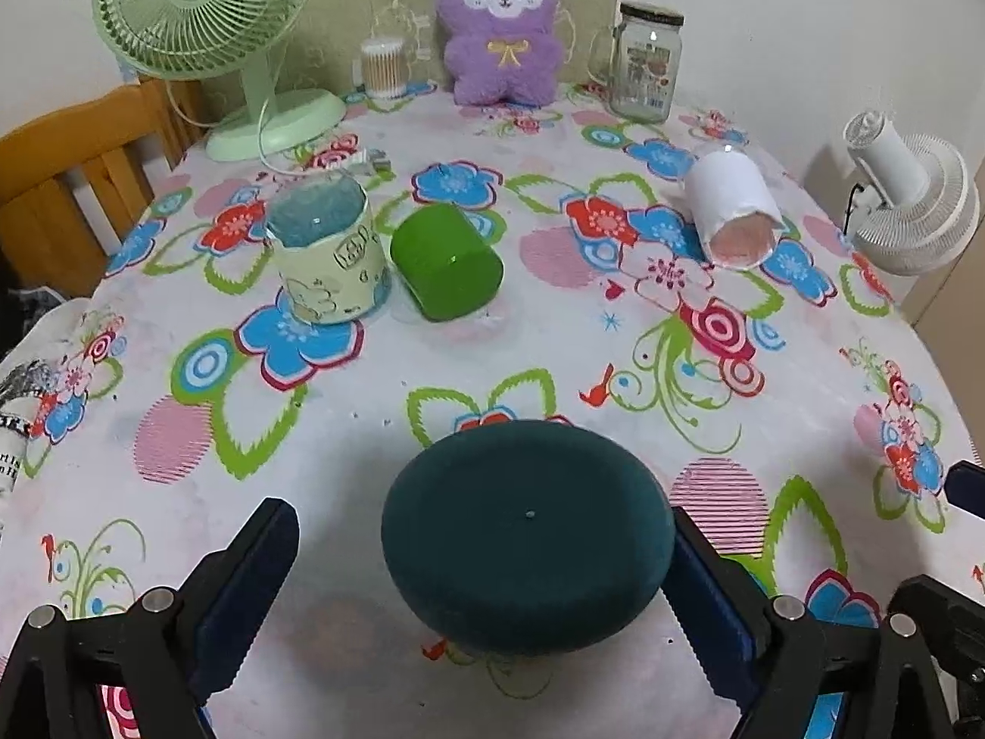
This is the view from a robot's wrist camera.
- If someone wrongly assumed the green cup and the purple plush toy were equally far from the camera, would they overestimate or underestimate how big the purple plush toy is compared with the green cup?
- underestimate
- With a depth crop keeping only points farther than some threshold, which of the purple plush toy or the green cup could be kept while the other is removed?
- the purple plush toy
- If you scatter-plot the objects' pixel coordinates on matplotlib's default y-up axes without inverting them, which of the purple plush toy or the green cup is plotted higher?
- the green cup
- Counting pixel rows from the top of the image, which of the green cup or the purple plush toy has the lower row index?
- the purple plush toy
